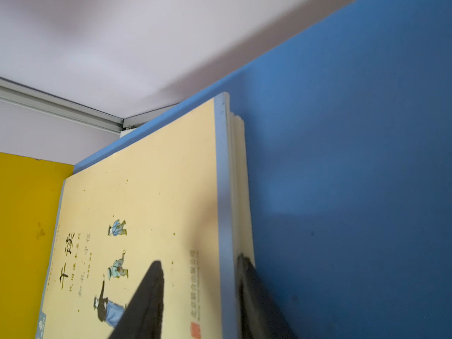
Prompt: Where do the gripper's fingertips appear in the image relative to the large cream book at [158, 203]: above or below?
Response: below

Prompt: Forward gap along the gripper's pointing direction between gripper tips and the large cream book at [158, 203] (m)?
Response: 0.038 m

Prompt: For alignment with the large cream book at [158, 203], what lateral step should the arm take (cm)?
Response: left 2.2 cm

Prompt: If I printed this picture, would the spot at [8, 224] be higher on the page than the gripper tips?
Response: yes

